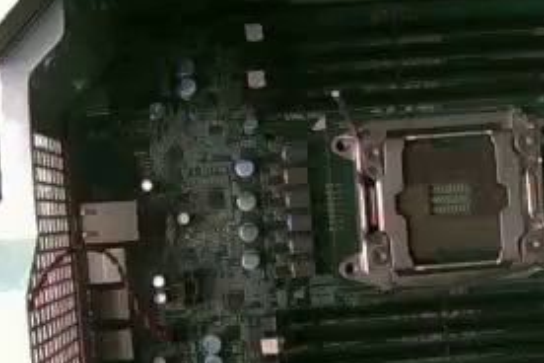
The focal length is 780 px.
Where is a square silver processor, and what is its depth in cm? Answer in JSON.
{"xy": [448, 186], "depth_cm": 35.3}
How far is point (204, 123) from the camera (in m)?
0.354
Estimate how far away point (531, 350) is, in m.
0.354
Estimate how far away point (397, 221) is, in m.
0.351
